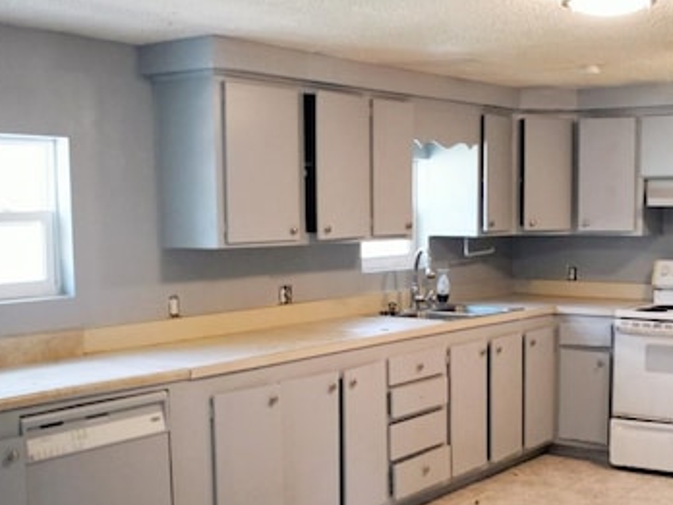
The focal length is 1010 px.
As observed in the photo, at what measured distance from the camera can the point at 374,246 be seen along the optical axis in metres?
5.87

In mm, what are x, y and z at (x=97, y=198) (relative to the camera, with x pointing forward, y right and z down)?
(4334, -999, -224)

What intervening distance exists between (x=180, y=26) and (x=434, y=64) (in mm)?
1544

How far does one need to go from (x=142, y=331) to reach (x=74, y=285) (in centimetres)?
39

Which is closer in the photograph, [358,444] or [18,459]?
[18,459]

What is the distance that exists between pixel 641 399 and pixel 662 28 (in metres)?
2.35

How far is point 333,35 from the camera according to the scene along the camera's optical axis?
4.30 meters

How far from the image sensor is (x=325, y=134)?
4.88 m

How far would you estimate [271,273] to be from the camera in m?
5.10

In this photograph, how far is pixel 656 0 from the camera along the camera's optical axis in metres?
3.56

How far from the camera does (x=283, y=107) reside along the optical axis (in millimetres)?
4660

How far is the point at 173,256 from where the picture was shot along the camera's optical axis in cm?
461

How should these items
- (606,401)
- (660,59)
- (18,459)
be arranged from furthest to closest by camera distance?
(606,401) → (660,59) → (18,459)

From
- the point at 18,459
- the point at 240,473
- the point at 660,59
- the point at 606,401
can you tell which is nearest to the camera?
the point at 18,459

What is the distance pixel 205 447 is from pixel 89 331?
0.77 metres

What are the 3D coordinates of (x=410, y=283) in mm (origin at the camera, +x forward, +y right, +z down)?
(5974, 441, 183)

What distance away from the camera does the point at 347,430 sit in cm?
451

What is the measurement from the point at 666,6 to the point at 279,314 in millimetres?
2385

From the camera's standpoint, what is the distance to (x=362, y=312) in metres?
5.63

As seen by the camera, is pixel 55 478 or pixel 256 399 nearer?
pixel 55 478

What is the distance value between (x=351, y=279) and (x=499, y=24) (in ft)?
6.37

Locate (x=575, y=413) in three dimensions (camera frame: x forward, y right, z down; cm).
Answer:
(594, 142, 96)

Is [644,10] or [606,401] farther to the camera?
[606,401]
